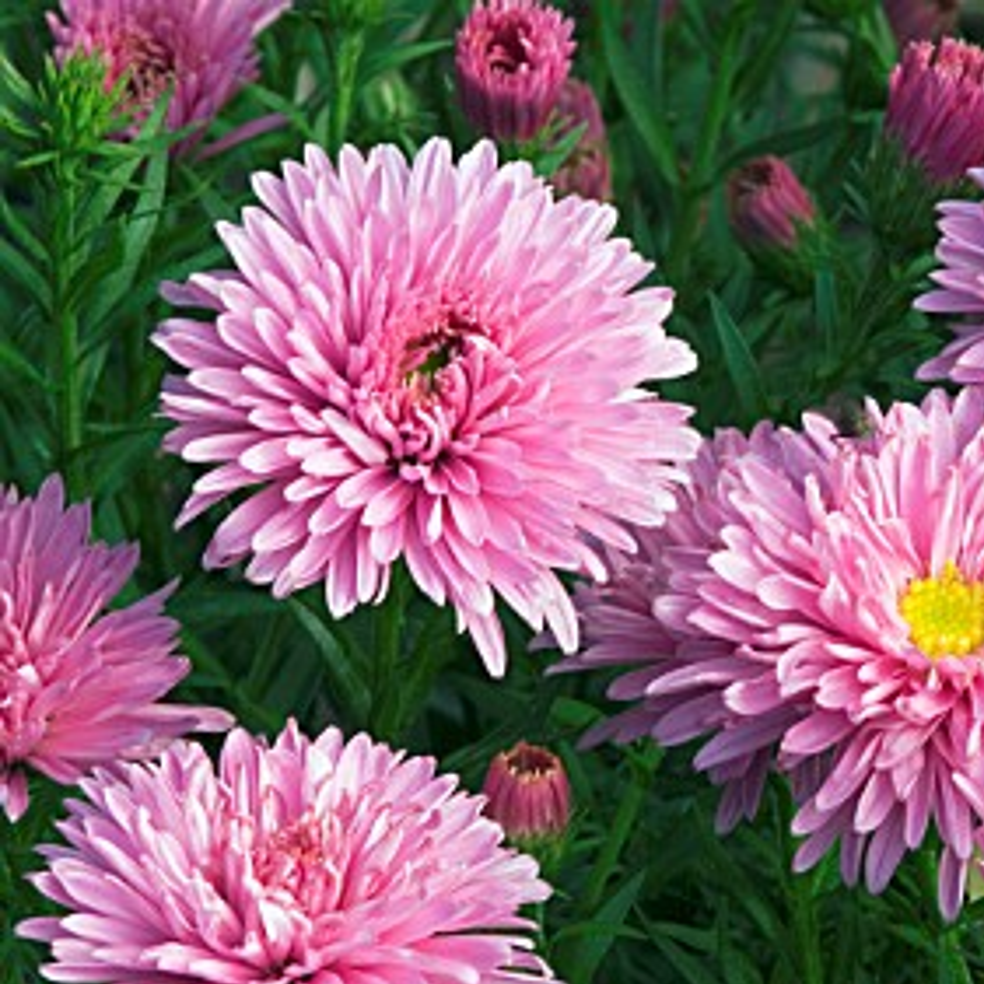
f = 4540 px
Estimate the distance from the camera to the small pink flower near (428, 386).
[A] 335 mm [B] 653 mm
[A]

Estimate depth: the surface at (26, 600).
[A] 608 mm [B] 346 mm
[B]

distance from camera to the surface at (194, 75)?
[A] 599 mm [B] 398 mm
[B]

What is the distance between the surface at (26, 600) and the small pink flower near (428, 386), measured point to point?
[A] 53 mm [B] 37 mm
[B]

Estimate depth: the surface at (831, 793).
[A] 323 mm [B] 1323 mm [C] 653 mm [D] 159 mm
[A]

